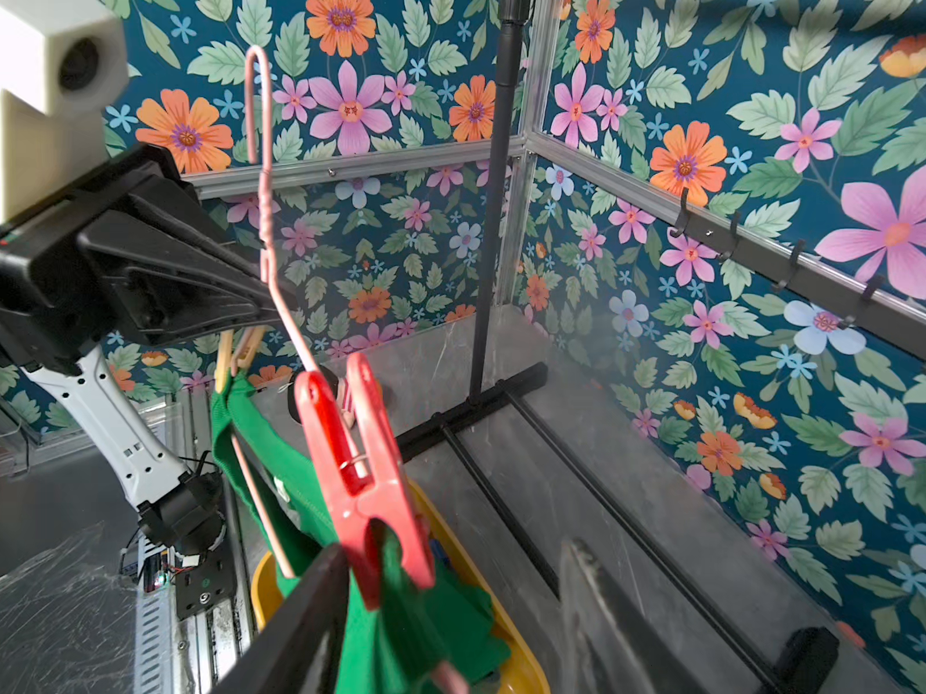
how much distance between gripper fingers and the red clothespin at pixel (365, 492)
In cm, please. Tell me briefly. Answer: Roughly 2.6 cm.
